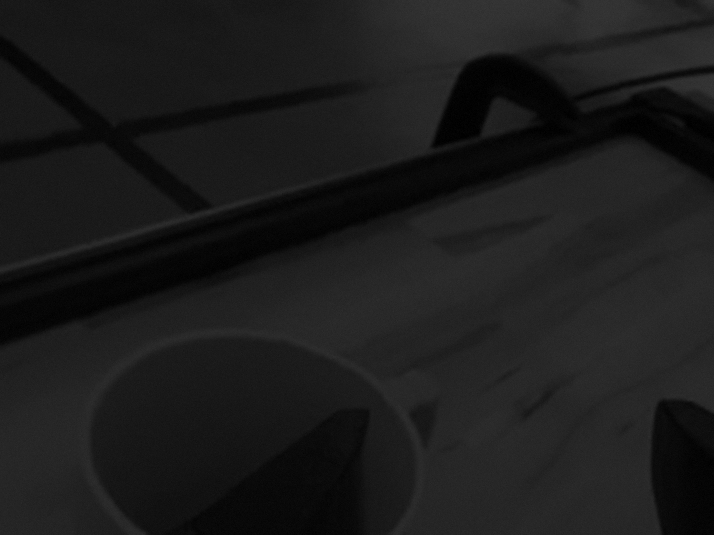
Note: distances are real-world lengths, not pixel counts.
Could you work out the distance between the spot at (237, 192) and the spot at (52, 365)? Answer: around 1.77 metres
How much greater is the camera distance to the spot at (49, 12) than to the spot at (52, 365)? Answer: around 2.27 metres
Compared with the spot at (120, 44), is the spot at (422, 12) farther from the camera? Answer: yes
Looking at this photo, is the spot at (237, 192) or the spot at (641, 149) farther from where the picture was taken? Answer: the spot at (237, 192)
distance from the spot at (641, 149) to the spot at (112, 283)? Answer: around 0.47 metres
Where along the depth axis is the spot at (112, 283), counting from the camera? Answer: around 0.40 metres
